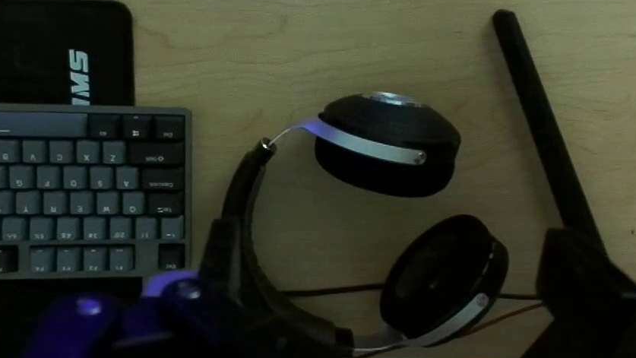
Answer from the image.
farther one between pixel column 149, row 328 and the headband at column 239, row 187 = the headband at column 239, row 187
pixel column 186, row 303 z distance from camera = 0.106 m
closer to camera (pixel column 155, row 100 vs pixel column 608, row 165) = pixel column 155, row 100
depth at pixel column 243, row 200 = 0.425 m
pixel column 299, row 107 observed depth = 0.458 m
